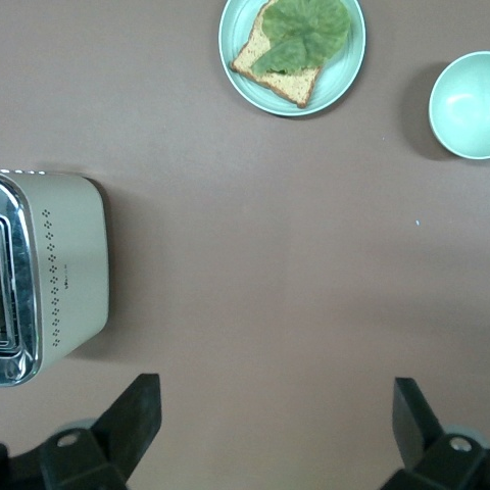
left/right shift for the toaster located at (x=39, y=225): left: 291 mm
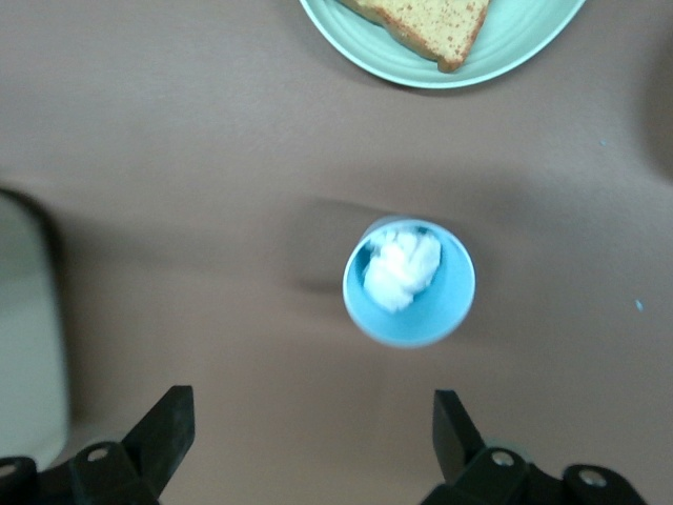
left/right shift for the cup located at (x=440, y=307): right: 77 mm
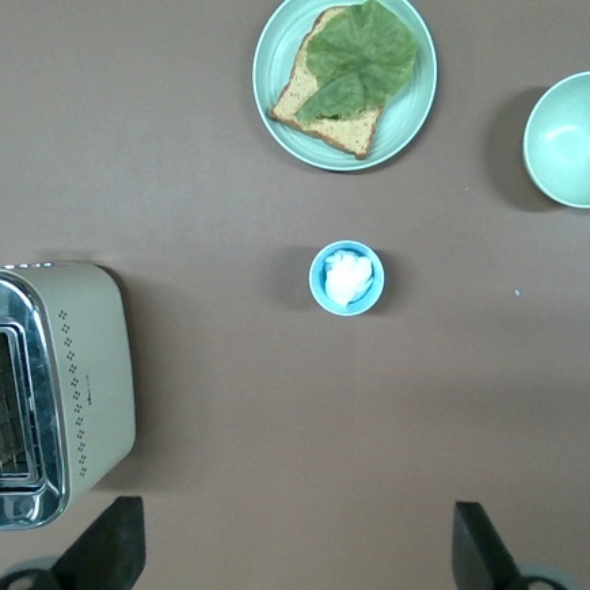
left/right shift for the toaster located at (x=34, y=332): left: 260 mm
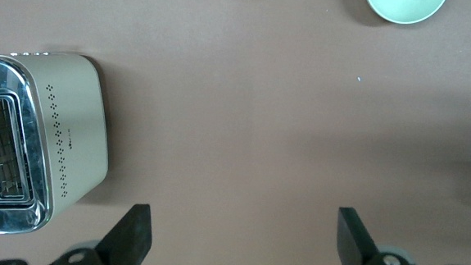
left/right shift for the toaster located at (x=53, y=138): left: 291 mm
